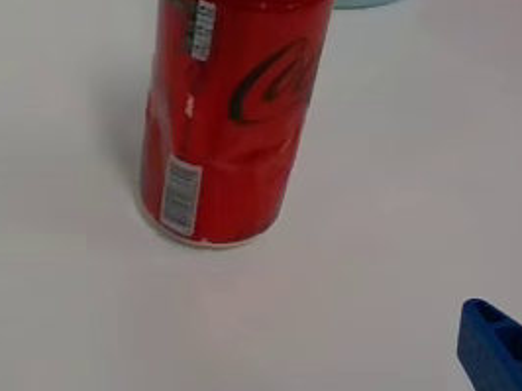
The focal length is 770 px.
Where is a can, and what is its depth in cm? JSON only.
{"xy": [240, 18], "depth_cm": 20.9}
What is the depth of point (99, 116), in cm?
32.0
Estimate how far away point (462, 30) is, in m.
0.410
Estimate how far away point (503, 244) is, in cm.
28.0
